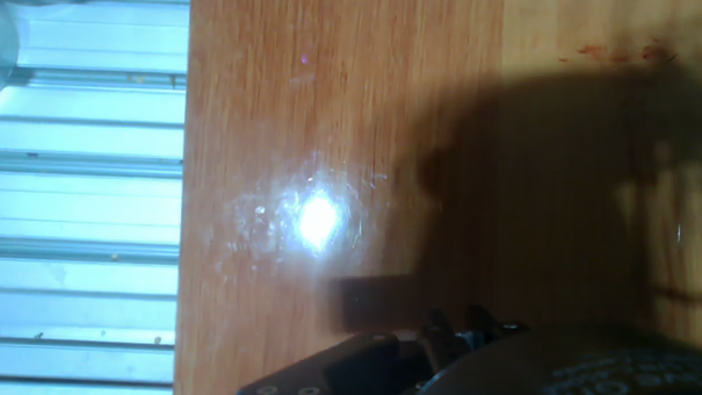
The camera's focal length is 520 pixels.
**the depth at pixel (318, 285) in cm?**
roughly 27.4 cm

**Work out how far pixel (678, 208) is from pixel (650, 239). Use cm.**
roughly 2.2 cm

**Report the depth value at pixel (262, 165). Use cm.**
roughly 27.5 cm

